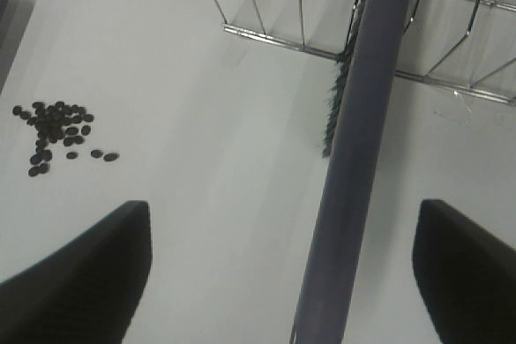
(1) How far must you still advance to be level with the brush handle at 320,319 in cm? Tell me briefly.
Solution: Something like 8.7 centimeters.
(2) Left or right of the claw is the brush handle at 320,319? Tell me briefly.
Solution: right
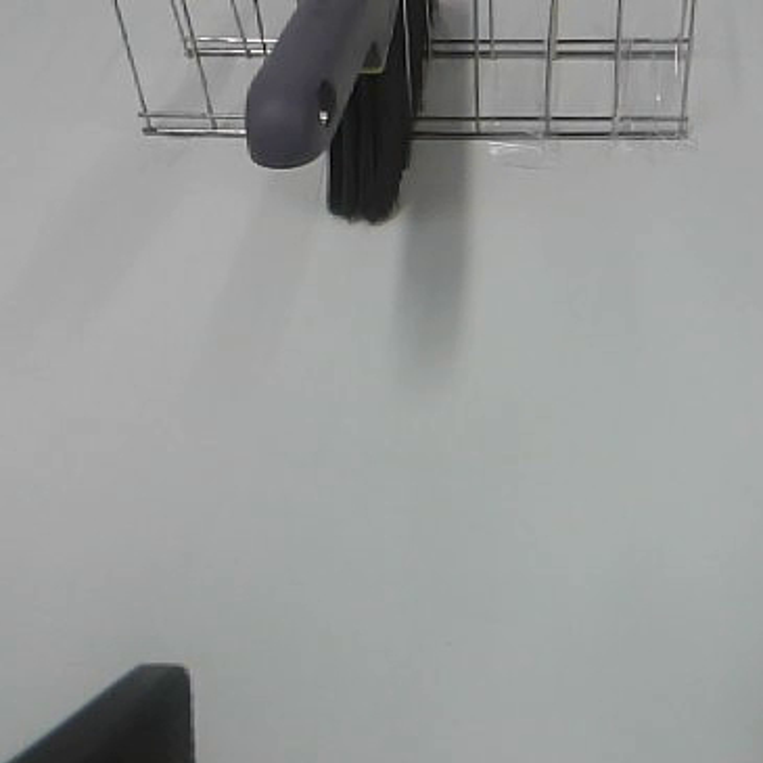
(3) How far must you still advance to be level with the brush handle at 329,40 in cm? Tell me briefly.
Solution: Something like 31.5 centimeters.
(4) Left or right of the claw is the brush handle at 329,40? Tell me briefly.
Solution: left
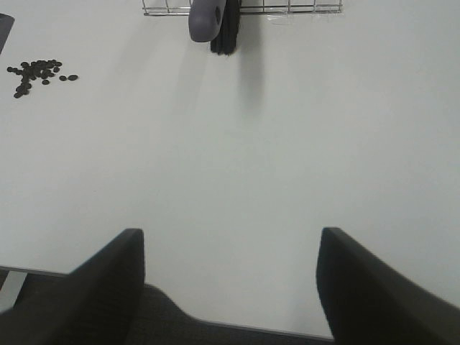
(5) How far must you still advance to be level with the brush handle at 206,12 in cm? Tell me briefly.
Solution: Something like 26.2 centimeters.
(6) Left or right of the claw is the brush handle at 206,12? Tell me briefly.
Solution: left
